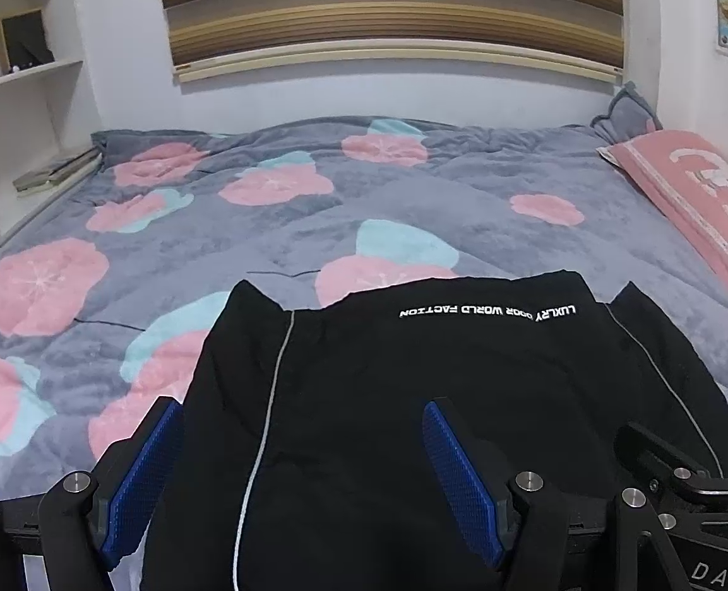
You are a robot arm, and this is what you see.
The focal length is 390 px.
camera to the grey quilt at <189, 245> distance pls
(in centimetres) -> about 61.2 cm
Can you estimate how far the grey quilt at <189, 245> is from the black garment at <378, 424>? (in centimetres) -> about 49.1 cm
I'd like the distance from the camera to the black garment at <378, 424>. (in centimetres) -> about 26.8 cm
